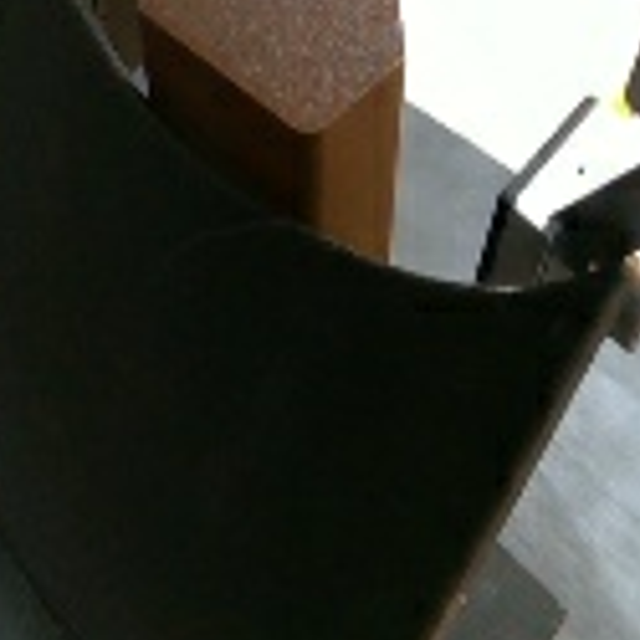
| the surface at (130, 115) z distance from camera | 5.0 inches. |
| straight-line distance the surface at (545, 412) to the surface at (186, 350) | 2.0 inches. |
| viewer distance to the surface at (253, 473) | 4.3 inches. |
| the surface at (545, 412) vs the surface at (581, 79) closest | The surface at (545, 412). |
